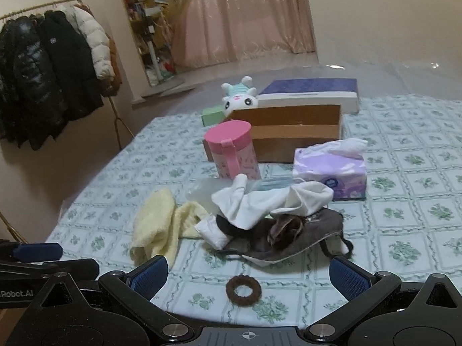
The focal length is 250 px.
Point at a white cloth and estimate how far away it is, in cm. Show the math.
Position in the image: (240, 209)
Opposite edges: (211, 198), (319, 209)
Apparent span = √((319 - 211)² + (209 - 198)²) = 109 px
Physical span ≈ 18.1 cm
Depth = focal length × physical span / apparent span = 250 × 18.1 / 109 = 41.5 cm
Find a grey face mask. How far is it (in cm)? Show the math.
Position in the image: (274, 240)
Opposite edges: (283, 215), (286, 258)
Apparent span = √((286 - 283)² + (258 - 215)²) = 43 px
Physical span ≈ 6.2 cm
Depth = focal length × physical span / apparent span = 250 × 6.2 / 43 = 36.0 cm
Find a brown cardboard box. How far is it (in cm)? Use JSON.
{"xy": [279, 130], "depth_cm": 71.9}
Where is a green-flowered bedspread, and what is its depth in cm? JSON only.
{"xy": [439, 207], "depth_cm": 36.4}
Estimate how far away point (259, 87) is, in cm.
114.1
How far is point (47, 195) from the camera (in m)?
1.191
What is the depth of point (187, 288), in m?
0.371
